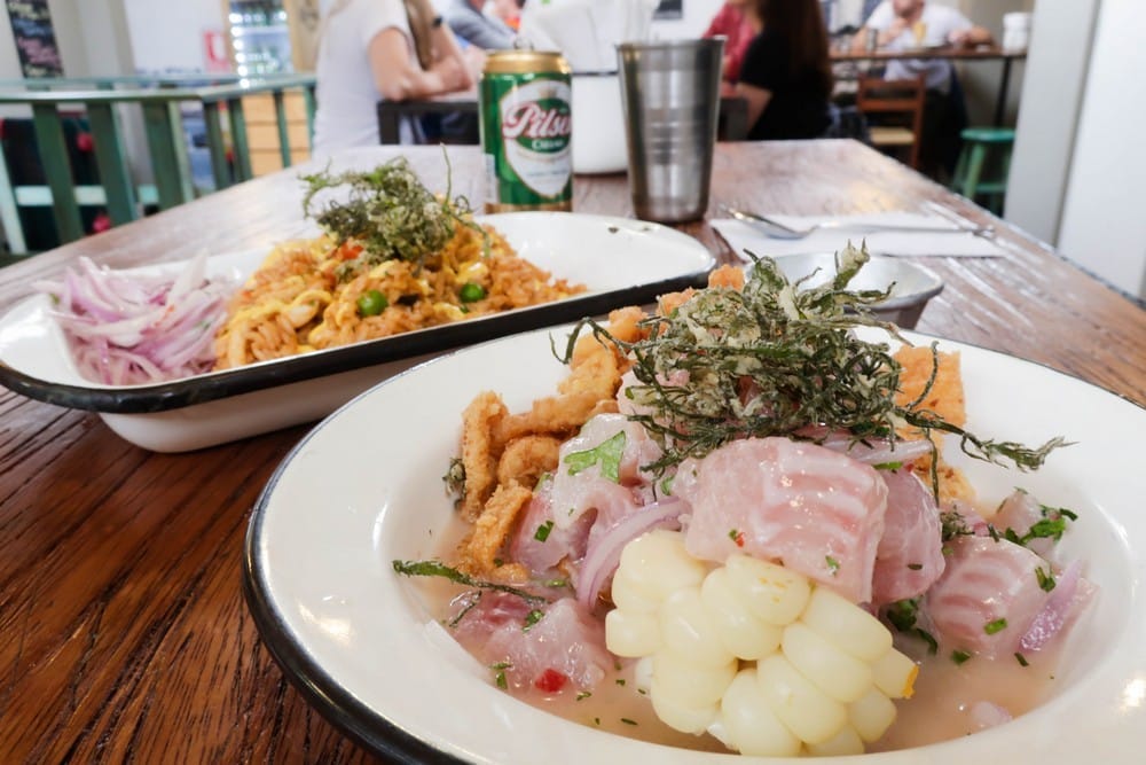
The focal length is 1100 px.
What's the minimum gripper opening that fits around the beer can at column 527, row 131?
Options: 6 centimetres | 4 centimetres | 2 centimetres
6 centimetres
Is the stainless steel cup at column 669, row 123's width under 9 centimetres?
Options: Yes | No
Yes
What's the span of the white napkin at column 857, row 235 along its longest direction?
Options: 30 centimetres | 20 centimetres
20 centimetres
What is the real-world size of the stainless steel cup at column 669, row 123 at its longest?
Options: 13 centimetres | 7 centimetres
13 centimetres
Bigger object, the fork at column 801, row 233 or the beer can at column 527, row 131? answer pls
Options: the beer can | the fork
the fork
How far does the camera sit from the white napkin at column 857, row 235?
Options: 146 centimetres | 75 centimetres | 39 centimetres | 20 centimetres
75 centimetres
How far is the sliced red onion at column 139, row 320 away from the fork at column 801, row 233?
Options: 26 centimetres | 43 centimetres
43 centimetres
